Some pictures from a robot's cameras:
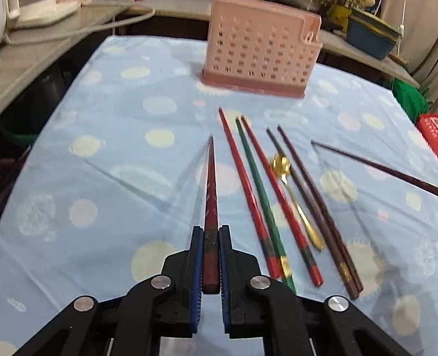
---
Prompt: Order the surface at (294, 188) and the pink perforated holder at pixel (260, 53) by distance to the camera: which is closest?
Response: Going with the surface at (294, 188).

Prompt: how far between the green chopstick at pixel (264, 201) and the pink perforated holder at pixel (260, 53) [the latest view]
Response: Best guess: 9.3 inches.

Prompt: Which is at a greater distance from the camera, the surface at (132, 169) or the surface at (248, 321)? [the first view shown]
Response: I'd go with the surface at (132, 169).

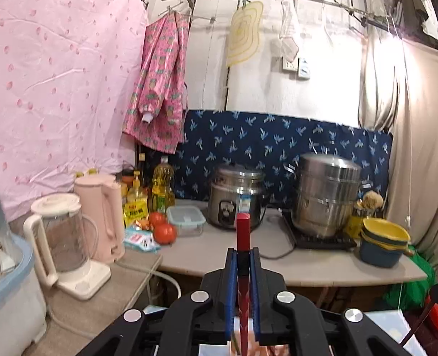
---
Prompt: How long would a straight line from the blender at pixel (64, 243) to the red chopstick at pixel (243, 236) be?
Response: Estimated: 19.8 inches.

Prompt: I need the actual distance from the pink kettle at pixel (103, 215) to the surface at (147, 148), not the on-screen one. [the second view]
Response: I get 27.5 inches.

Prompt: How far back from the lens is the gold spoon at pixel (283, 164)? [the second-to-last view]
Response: Around 11.2 inches.

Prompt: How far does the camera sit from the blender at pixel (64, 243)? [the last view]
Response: Approximately 16.2 inches.

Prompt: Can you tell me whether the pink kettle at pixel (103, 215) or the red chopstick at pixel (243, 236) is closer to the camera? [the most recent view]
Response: The red chopstick is closest.

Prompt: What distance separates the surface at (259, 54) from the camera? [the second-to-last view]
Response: About 14.0 inches from the camera.

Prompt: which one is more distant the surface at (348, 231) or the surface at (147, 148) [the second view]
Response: The surface at (147, 148) is more distant.

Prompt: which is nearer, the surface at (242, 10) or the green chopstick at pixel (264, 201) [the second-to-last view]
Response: Should be the green chopstick at pixel (264, 201).

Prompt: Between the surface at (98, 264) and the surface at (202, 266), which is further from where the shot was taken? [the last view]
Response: the surface at (202, 266)

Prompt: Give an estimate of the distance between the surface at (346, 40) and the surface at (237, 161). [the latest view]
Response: Looks like 41.8 inches.

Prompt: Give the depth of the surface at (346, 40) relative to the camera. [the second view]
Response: Estimated at 40.5 inches.

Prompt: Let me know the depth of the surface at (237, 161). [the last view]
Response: 45.9 inches, roughly.

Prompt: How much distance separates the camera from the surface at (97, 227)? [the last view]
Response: Close to 20.9 inches.

